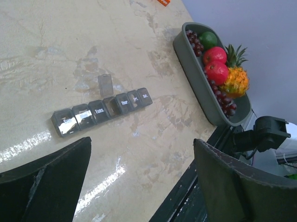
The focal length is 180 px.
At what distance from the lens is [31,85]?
27.0 centimetres

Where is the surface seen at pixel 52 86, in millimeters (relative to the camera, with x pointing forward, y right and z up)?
(290, -160, 42)

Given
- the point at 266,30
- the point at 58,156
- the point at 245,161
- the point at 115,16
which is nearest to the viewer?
the point at 58,156

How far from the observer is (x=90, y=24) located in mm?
385

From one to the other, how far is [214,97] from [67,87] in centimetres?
36.7

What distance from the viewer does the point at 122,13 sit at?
0.47 metres

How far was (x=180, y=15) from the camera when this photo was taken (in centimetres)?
68.5

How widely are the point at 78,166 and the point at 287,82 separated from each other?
32.27 inches

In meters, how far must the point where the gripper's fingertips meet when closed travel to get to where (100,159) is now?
0.18

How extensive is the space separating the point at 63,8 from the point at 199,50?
1.242 feet

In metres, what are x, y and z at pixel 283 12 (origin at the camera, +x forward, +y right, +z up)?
(0.611, 0.451, 0.341)

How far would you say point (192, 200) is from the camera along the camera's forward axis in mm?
395

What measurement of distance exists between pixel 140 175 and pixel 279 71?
67.8cm

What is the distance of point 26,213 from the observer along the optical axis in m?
0.07

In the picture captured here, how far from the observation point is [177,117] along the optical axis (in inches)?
18.20

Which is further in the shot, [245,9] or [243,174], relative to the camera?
[245,9]

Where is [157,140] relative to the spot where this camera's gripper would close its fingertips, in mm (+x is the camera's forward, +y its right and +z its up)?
(247, 21, -38)

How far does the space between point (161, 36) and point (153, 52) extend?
8.8 cm

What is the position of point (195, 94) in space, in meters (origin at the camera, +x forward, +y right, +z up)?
(0.547, 0.135, 0.056)

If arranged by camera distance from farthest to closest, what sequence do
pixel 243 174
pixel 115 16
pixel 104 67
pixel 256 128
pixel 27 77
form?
1. pixel 256 128
2. pixel 115 16
3. pixel 104 67
4. pixel 27 77
5. pixel 243 174

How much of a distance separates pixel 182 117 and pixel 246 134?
0.23 m

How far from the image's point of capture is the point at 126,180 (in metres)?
0.32

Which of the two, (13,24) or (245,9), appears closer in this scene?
(13,24)

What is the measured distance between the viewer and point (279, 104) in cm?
73.5

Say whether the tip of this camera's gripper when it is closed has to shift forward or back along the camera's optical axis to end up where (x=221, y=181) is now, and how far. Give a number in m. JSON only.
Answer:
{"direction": "back", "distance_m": 0.058}

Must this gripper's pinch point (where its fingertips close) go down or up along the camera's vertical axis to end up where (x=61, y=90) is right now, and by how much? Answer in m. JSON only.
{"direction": "up", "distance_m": 0.062}

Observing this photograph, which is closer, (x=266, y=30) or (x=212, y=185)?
(x=212, y=185)
